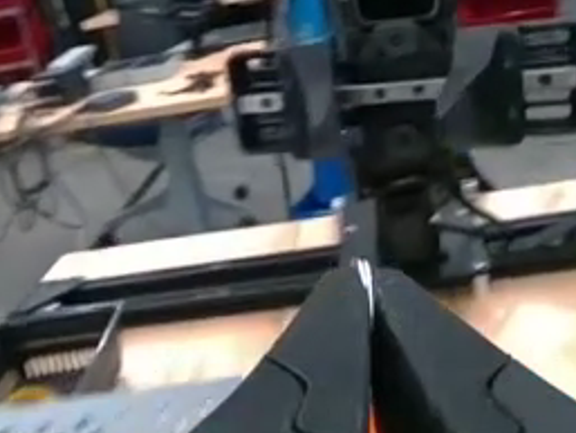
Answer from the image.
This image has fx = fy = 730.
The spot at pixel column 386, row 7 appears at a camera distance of 38 cm.
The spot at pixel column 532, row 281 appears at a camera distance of 60 cm.
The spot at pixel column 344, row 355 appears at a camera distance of 8 cm.
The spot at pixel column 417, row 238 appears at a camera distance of 61 cm.
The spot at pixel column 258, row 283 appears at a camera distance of 66 cm.
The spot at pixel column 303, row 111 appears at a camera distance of 38 cm.
